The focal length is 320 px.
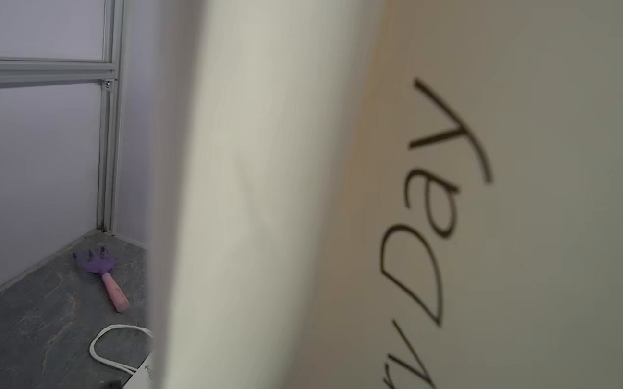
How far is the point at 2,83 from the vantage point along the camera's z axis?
487mm

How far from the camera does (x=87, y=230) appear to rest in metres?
0.781

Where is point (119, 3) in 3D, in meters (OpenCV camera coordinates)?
(-0.412, -0.382, 0.670)

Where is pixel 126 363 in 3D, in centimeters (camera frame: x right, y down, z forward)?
(-32.3, 27.7, 51.5)

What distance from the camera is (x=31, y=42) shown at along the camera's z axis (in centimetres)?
51.9

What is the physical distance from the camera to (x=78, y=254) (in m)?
0.681

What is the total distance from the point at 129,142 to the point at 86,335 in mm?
435

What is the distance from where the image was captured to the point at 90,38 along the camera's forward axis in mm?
641

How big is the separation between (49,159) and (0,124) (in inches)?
4.87

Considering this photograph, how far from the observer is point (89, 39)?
64.1 cm

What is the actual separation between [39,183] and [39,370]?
0.343 m

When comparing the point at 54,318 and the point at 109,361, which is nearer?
the point at 109,361

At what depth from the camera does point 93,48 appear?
2.158 feet

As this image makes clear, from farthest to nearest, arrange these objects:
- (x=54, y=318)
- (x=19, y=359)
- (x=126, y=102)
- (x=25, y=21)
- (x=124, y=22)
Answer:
(x=126, y=102) > (x=124, y=22) > (x=54, y=318) > (x=25, y=21) > (x=19, y=359)

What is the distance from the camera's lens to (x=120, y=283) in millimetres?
668

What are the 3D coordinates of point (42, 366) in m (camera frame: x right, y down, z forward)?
(-0.435, 0.260, 0.459)

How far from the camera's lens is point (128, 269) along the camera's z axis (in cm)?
71.2

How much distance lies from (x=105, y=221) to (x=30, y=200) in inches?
9.38

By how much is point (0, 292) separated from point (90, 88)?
16.88 inches

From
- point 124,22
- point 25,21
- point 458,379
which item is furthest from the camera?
point 124,22

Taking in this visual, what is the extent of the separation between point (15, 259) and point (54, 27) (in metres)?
0.429
